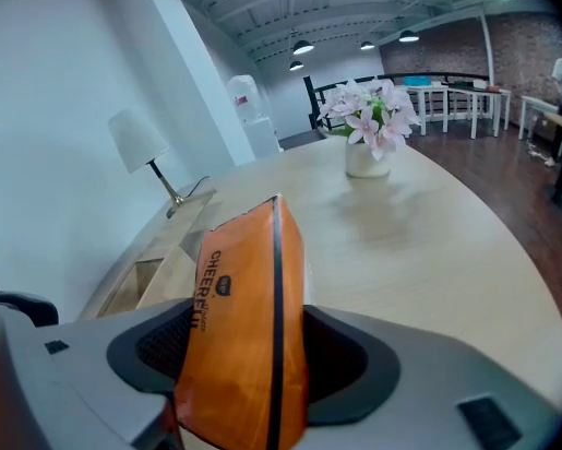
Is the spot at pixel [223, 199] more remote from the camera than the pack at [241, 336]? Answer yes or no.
yes
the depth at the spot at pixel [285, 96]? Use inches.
162.5 in
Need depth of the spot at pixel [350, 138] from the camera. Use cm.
28.3 cm
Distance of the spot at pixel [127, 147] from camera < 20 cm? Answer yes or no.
no
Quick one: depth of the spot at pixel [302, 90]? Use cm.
399.6 cm
